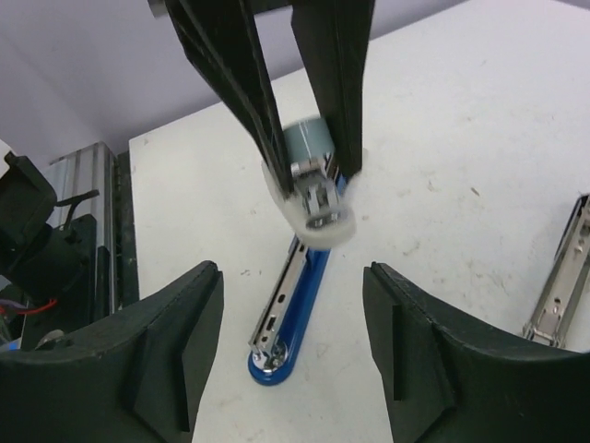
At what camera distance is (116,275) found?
1.474ft

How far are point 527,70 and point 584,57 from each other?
69 mm

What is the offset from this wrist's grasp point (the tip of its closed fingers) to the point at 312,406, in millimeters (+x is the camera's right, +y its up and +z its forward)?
(14, -116, 139)

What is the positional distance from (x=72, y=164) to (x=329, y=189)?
58.9 centimetres

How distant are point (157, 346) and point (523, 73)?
1.887 ft

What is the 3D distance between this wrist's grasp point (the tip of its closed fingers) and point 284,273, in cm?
19.8

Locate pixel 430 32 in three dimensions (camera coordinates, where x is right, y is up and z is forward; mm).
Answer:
(221, 308, 646)

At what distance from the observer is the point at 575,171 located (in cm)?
37.6

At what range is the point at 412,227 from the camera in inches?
14.93

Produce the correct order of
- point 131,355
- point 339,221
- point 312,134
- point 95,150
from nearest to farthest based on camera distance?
1. point 131,355
2. point 312,134
3. point 339,221
4. point 95,150

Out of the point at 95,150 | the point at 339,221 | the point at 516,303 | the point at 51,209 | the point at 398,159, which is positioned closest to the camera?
the point at 339,221

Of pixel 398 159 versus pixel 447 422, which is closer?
pixel 447 422

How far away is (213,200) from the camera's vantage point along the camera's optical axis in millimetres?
484

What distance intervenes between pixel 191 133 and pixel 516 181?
0.448 meters

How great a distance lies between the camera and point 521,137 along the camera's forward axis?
0.426 m

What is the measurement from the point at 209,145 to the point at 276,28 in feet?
0.759

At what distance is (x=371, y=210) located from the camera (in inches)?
16.02

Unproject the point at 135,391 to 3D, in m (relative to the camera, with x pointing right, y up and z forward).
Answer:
(-0.028, -0.030, 0.071)

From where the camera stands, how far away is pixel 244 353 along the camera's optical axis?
33.2 centimetres

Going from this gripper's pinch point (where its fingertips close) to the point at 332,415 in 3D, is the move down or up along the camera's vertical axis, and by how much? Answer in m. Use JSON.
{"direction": "down", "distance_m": 0.119}

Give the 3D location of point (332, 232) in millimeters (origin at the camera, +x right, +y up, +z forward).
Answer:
(17, -5, 184)

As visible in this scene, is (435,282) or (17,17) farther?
(17,17)

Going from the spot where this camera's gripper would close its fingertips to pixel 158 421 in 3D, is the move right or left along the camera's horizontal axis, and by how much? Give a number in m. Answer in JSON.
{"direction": "left", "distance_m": 0.028}

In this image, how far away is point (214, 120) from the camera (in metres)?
0.623

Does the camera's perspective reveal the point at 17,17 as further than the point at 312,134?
Yes

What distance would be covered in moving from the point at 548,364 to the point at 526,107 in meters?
0.505

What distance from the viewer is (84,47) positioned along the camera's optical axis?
22.42 inches
